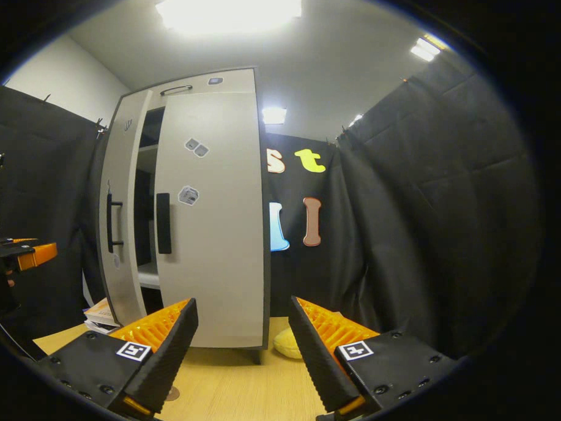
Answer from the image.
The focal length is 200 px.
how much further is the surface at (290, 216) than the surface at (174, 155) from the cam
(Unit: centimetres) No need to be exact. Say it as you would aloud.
seventy-one centimetres
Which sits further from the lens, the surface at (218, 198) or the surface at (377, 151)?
the surface at (377, 151)
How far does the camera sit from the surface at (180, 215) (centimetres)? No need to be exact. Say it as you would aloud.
thirty-seven centimetres
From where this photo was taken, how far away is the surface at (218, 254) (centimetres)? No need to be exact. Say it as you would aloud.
thirty-eight centimetres
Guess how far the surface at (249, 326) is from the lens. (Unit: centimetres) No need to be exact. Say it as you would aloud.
thirty-nine centimetres
